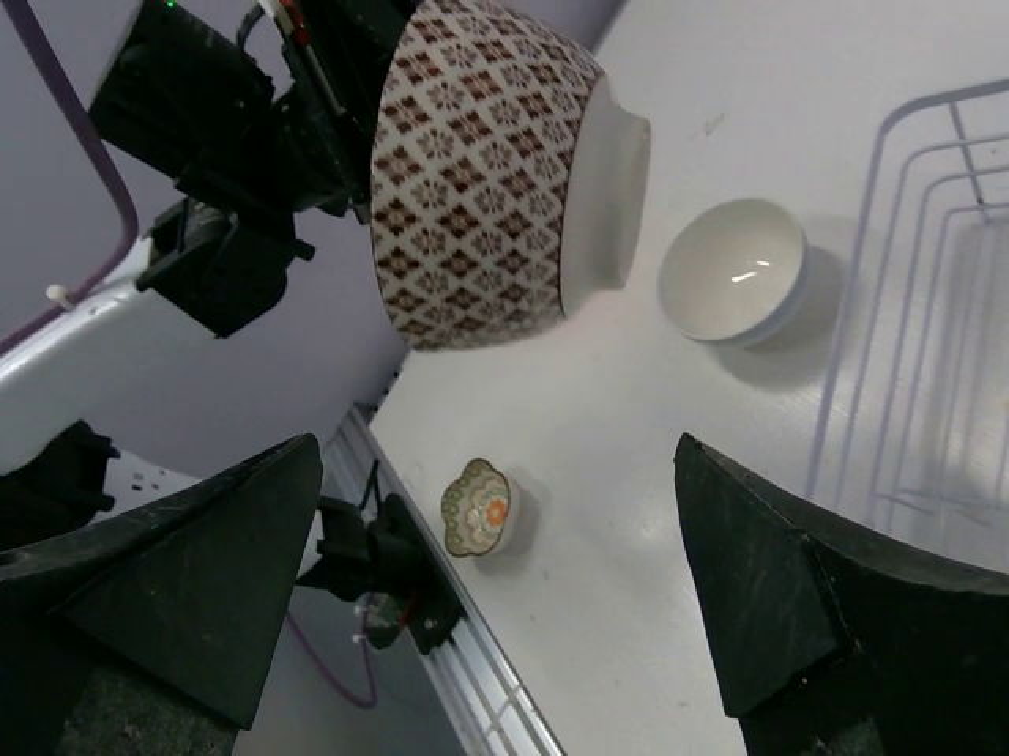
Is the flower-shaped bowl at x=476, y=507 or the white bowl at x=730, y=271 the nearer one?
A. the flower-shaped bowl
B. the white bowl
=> B.
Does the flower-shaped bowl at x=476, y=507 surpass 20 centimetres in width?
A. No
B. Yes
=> A.
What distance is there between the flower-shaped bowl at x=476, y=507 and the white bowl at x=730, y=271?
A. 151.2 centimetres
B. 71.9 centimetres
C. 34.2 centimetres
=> C.
